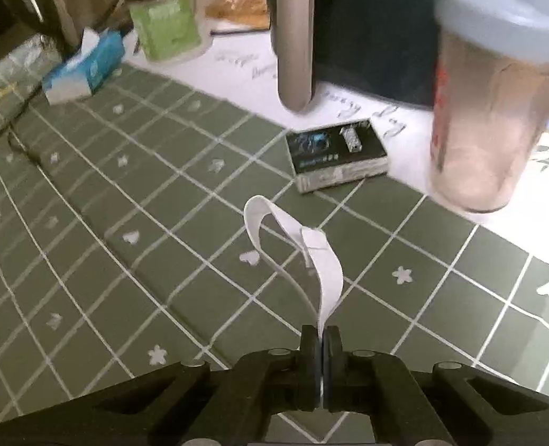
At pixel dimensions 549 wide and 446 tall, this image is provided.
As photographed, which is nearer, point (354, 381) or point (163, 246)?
point (354, 381)

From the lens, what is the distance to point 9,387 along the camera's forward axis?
9.46 inches

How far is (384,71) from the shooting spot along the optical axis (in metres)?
0.316

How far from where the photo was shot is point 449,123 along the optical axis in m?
0.215

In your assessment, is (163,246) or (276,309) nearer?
(276,309)

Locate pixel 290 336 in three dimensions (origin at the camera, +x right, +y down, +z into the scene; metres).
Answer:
(0.009, 0.068, 0.233)

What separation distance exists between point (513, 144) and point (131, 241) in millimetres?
279

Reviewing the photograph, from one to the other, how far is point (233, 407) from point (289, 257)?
0.195 meters

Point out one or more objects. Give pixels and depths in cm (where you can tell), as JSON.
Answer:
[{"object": "grey-lidded clear shaker", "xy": [499, 106]}, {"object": "white elastic strap", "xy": [319, 275]}, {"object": "green tablecloth", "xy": [124, 212], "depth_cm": 32.2}]

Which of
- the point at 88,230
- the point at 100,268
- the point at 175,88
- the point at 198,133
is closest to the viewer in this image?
the point at 100,268

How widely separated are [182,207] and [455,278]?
21.1cm

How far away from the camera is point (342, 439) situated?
0.626ft

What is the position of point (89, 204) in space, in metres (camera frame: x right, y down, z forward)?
(-0.170, -0.018, 0.337)

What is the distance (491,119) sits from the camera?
190mm

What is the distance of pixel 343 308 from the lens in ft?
0.783

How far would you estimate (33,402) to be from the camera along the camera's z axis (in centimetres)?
23.0

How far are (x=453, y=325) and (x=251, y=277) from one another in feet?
0.440

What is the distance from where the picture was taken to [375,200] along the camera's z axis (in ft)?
0.937
